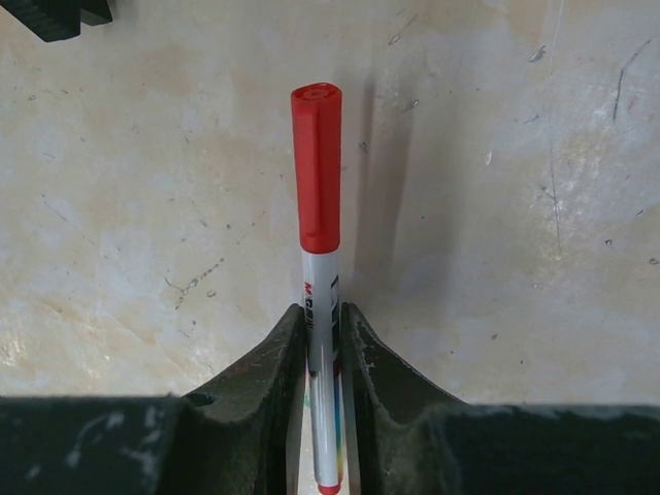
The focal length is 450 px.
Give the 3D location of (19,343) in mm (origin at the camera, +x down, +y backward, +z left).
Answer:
(44, -204, 142)

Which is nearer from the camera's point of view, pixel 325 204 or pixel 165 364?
pixel 325 204

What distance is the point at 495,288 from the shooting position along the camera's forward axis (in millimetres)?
134

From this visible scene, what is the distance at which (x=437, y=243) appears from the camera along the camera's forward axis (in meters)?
0.134

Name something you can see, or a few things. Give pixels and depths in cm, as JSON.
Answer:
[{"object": "marker", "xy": [318, 175], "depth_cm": 11.1}]

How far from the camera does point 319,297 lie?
0.129 metres

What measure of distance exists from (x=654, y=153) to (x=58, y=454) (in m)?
0.134

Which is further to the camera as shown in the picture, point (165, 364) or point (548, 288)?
point (165, 364)

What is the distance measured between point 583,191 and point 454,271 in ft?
0.136

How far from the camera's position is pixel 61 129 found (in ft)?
0.514

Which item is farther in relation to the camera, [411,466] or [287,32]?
[287,32]

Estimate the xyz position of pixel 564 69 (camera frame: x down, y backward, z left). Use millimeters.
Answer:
(-44, -109, -58)

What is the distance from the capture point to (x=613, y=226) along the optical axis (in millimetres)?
119

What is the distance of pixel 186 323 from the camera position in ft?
0.566

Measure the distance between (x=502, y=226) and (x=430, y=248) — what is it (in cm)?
2.2

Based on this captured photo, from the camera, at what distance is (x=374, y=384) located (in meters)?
0.083

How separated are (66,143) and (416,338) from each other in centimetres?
13.9

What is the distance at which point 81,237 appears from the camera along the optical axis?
0.171 meters
